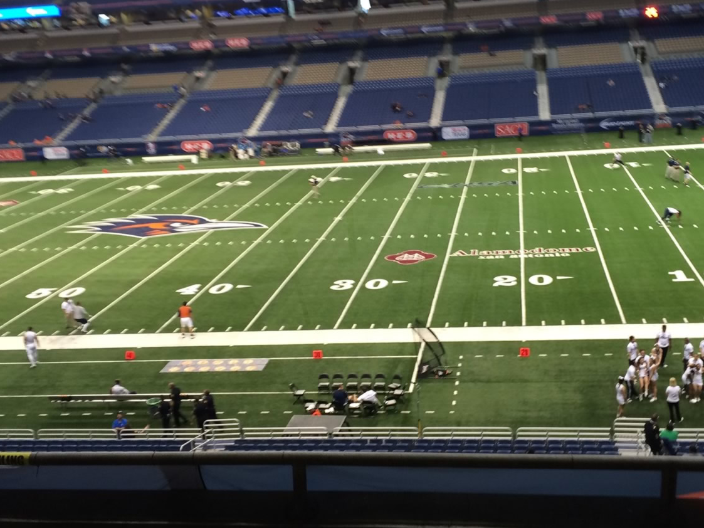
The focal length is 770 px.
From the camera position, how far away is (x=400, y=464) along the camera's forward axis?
11.3ft

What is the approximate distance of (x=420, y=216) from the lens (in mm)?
31407

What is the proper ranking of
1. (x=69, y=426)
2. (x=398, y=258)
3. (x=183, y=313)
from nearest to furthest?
(x=69, y=426) < (x=183, y=313) < (x=398, y=258)

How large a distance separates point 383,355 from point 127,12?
55.3 meters

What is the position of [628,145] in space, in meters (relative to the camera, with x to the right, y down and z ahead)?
(15.54, -6.64, 42.88)

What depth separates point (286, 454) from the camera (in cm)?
355

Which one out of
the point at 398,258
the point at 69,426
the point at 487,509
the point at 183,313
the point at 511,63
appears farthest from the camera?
the point at 511,63

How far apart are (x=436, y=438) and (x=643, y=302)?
31.5 feet

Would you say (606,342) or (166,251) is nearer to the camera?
(606,342)

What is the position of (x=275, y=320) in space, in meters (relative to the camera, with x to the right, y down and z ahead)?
(-2.14, 1.60, 21.78)

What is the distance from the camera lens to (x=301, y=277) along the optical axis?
25.1m

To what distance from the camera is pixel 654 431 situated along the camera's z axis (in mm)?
12281

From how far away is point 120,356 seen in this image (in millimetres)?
20462

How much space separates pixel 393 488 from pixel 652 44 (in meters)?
57.9

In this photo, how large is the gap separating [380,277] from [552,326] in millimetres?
6535

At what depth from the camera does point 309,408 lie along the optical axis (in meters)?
16.6

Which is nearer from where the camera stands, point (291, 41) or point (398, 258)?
point (398, 258)

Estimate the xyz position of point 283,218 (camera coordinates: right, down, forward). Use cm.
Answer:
(-286, -190, 3272)

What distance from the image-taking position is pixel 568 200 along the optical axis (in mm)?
31803

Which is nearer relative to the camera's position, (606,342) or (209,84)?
(606,342)

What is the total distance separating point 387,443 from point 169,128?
45857 mm

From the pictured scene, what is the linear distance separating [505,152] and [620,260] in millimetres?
21304

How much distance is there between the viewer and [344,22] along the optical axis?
62287 millimetres
